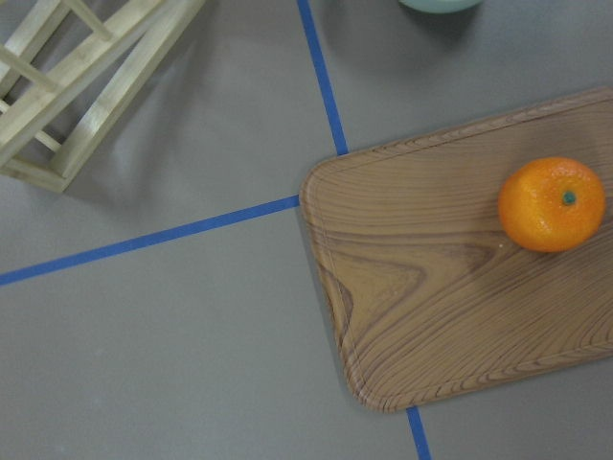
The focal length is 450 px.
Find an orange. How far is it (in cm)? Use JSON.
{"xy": [552, 203], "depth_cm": 31.9}
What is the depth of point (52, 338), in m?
0.39
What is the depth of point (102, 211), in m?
0.40
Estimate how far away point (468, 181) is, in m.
0.37
